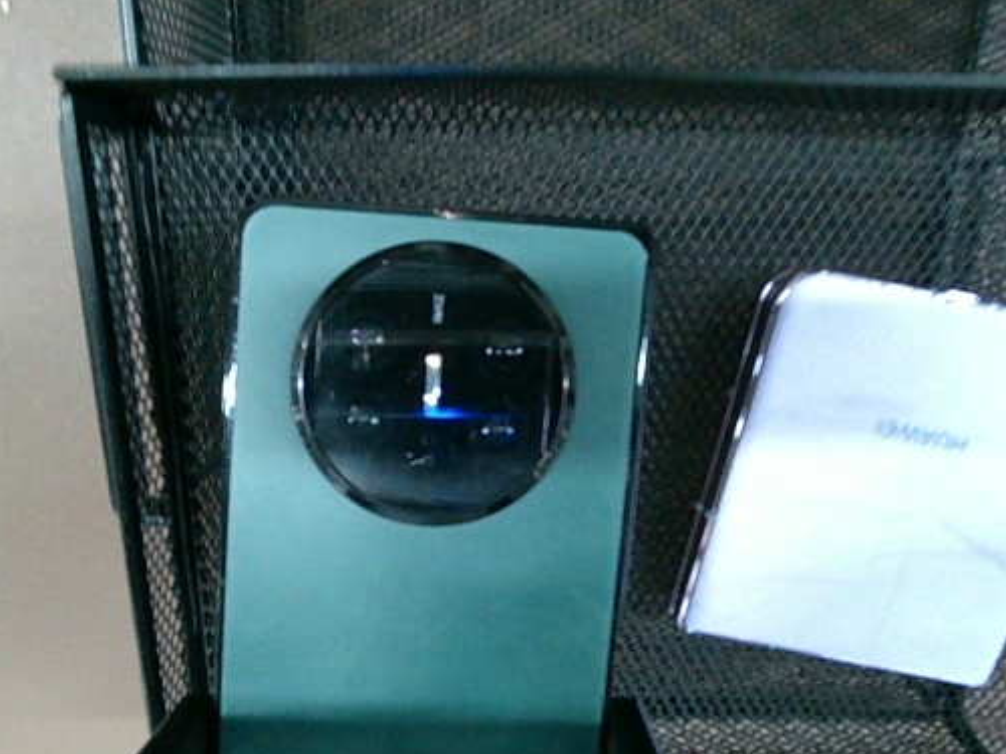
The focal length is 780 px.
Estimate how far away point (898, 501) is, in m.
0.17
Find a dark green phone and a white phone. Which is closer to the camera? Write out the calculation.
Dark green phone: at (423, 626), depth ~ 13.7 cm
White phone: at (884, 503), depth ~ 16.7 cm
Depths: 13.7 < 16.7
Closer to the camera: dark green phone
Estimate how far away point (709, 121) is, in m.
0.16
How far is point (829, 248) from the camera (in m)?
0.24
